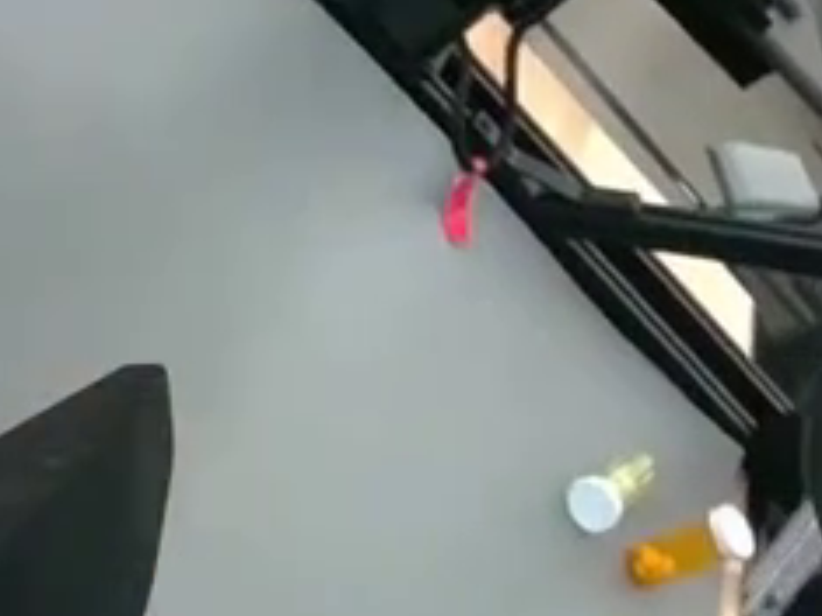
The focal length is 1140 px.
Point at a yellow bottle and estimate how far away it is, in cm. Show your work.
Location: (711, 540)
Edges: (626, 568), (749, 527)
Size in the image = sqrt((749 - 626)^2 + (568 - 527)^2) = 130 px
True size ≈ 6.5 cm
Depth = focal length * true size / size in the image = 1140 * 6.5 / 130 = 57.0 cm
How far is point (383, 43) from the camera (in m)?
0.63
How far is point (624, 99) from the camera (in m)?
2.98
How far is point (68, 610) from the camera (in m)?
0.08
